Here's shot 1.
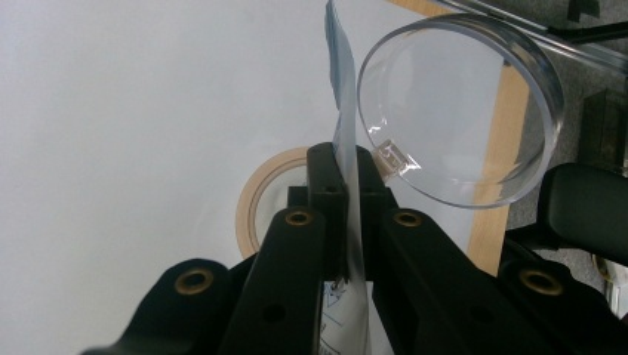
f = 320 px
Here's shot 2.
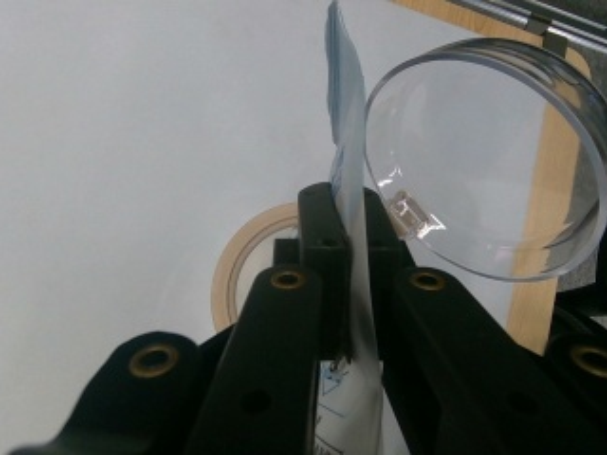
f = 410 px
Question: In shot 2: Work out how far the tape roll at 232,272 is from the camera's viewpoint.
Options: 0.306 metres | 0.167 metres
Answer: 0.167 metres

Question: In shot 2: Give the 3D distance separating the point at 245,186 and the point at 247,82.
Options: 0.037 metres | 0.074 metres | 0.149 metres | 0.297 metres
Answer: 0.074 metres

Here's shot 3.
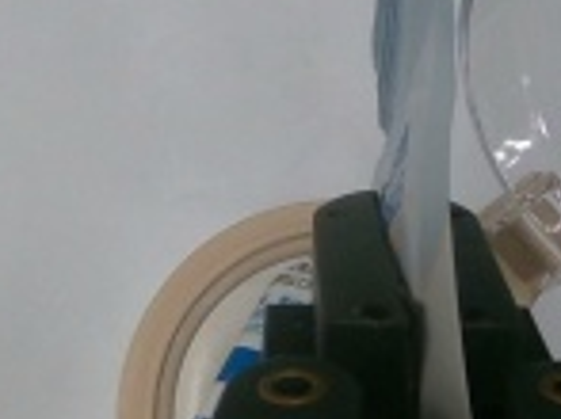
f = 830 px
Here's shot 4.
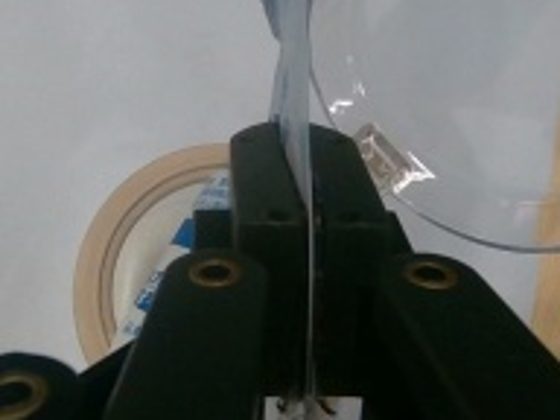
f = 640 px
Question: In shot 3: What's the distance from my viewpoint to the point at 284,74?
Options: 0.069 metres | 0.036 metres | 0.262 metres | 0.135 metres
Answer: 0.262 metres

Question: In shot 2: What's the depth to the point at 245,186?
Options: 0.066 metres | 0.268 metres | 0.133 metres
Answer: 0.268 metres

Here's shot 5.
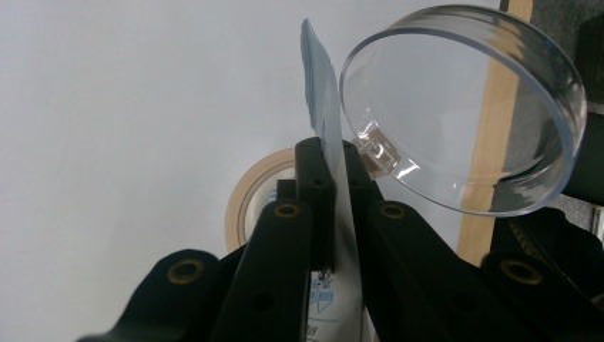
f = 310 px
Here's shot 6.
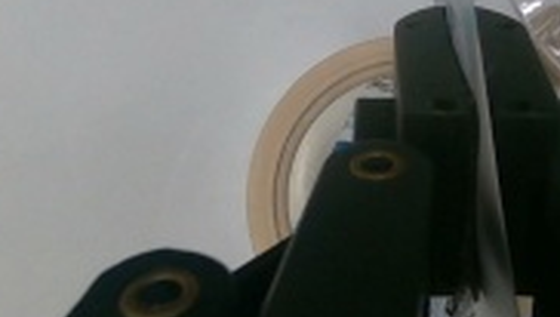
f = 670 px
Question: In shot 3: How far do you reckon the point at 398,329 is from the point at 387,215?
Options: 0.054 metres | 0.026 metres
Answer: 0.026 metres

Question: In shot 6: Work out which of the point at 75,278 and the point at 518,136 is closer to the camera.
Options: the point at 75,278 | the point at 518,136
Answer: the point at 518,136

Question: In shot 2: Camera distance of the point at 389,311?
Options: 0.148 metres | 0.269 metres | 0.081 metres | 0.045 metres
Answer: 0.081 metres

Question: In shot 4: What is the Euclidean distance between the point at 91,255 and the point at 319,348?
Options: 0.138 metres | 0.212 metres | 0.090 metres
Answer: 0.090 metres

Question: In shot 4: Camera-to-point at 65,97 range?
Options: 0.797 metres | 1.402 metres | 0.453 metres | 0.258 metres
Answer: 0.258 metres

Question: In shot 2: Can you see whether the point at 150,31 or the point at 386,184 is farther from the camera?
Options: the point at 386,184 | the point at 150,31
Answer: the point at 150,31

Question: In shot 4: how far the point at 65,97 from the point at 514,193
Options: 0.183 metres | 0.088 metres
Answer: 0.183 metres

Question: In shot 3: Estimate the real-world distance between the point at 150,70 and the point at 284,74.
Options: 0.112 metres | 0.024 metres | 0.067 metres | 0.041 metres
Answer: 0.041 metres

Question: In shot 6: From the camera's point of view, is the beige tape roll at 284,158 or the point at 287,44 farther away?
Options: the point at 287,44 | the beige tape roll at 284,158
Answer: the point at 287,44

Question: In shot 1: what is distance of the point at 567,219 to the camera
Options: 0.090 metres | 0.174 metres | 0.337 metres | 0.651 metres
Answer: 0.337 metres

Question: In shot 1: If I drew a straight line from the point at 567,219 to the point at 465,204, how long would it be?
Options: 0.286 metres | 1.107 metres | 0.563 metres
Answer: 0.286 metres

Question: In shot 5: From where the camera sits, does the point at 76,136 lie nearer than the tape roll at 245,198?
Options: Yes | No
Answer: No

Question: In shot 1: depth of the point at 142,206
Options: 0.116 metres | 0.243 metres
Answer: 0.243 metres

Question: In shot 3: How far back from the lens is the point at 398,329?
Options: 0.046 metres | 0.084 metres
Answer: 0.084 metres

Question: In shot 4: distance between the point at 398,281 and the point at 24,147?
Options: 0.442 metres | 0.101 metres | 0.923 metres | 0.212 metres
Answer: 0.212 metres

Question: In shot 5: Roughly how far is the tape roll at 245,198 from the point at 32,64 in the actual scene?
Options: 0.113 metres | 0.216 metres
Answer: 0.216 metres

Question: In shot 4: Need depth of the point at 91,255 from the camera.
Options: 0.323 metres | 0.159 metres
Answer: 0.159 metres

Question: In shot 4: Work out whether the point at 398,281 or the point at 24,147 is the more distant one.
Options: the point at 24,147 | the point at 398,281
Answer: the point at 24,147

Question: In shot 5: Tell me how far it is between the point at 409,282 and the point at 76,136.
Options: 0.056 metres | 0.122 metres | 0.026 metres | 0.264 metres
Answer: 0.264 metres

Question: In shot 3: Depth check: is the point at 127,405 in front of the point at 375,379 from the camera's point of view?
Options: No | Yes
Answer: No

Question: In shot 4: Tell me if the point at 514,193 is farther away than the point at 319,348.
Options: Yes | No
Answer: Yes

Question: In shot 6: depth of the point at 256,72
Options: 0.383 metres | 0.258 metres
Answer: 0.258 metres

